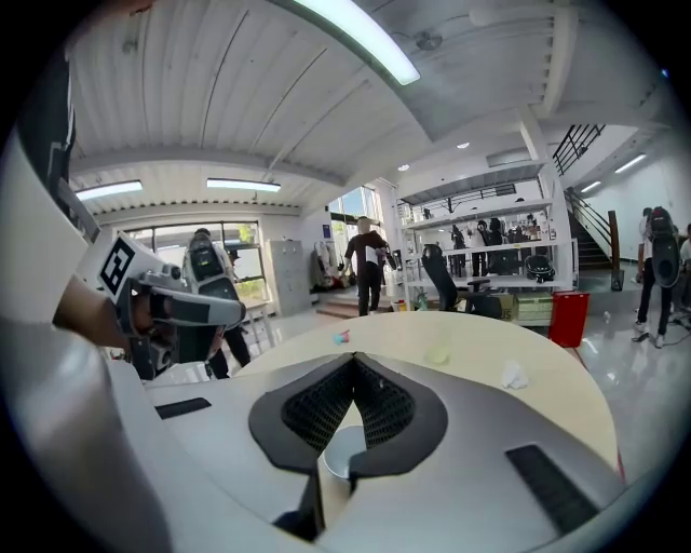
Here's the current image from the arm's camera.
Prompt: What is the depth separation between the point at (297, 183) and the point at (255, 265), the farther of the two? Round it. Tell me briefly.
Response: Approximately 0.9 m.

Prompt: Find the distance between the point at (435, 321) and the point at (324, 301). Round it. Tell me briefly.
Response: Estimated: 4.1 m.

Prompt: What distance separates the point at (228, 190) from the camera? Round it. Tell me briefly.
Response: Approximately 2.7 m.

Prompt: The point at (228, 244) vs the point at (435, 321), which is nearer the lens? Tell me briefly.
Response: The point at (435, 321), I think.

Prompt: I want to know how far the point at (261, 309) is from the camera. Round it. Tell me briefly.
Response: The point at (261, 309) sits about 1.7 m away.

